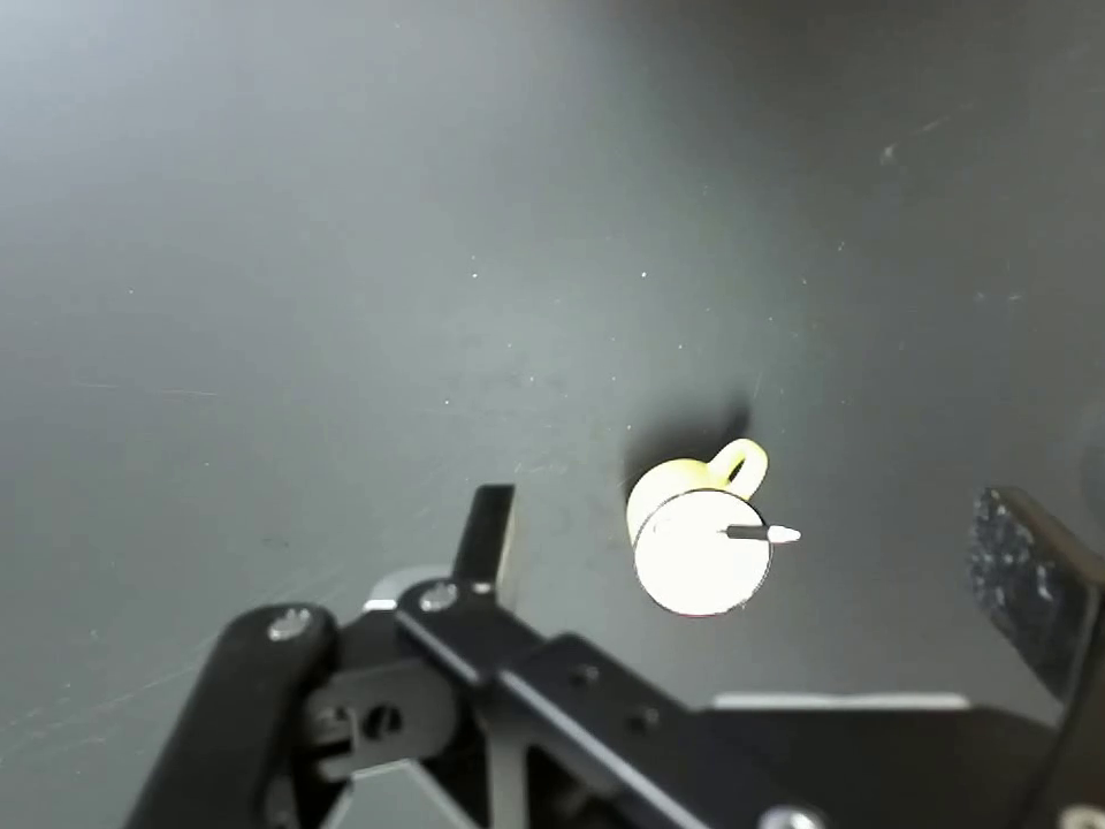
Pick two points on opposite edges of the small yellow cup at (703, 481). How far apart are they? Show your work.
True size ≈ 11.1 cm
Edge pixels: (626, 512), (767, 457)
Apparent size = √((767 - 626)² + (512 - 457)²) = 151 px
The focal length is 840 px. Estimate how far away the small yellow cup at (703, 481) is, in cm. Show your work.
Distance from the camera = focal length · true size / apparent size = 840 · 11.1 / 151 = 61.7 cm
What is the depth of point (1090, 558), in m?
0.13
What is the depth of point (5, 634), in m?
0.65
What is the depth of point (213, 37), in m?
0.55
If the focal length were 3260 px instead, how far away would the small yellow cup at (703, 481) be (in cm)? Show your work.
Distance from the camera = focal length · true size / apparent size = 3260 · 11.1 / 151 = 239.6 cm
